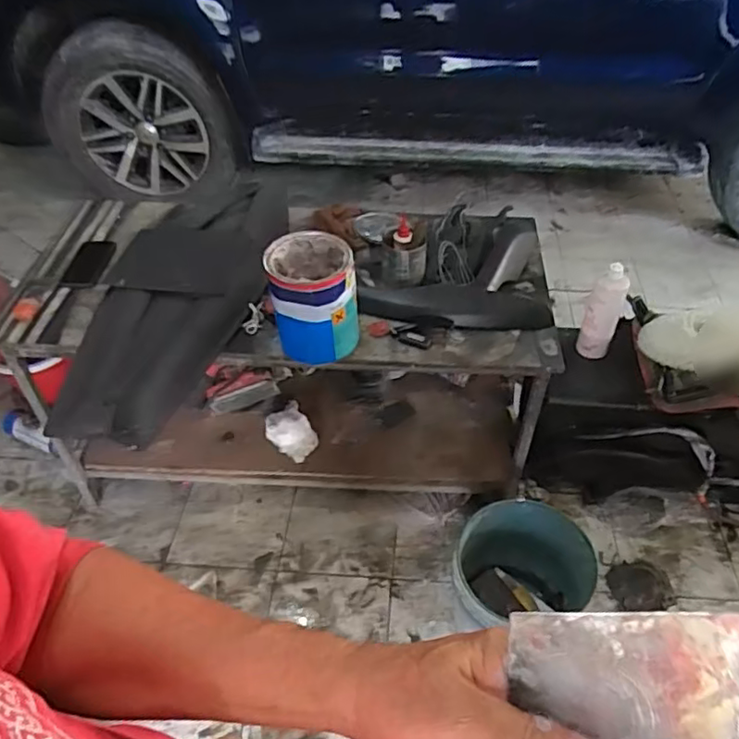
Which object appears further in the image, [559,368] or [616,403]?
[616,403]

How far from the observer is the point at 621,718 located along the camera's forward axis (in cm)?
25.3

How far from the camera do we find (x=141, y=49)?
252.4cm

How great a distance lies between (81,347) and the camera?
1.35m

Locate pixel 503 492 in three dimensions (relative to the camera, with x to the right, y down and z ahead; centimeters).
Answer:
(36.9, 33.9, 162.0)

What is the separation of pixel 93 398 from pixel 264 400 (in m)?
0.65

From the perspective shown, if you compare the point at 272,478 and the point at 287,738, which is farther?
the point at 272,478

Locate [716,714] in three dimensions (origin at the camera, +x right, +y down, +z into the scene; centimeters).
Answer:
(14.6, 14.6, 23.6)

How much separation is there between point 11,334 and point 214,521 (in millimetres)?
711

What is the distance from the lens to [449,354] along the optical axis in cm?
127.1

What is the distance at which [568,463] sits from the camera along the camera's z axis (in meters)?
1.65

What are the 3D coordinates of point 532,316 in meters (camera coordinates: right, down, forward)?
(0.367, -0.118, 1.344)

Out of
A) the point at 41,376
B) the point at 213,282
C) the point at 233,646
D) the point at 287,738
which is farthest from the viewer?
the point at 41,376

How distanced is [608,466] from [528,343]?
580mm

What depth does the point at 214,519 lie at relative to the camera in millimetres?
1729

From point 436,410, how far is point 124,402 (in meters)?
0.94

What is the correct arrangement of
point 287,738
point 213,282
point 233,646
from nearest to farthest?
1. point 233,646
2. point 287,738
3. point 213,282

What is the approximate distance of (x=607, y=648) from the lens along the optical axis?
250 mm

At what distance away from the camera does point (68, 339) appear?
1342mm

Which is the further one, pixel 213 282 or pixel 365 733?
pixel 213 282

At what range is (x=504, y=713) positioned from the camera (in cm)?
25.5

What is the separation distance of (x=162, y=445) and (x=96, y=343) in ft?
1.44

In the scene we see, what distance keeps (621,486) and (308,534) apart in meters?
0.92
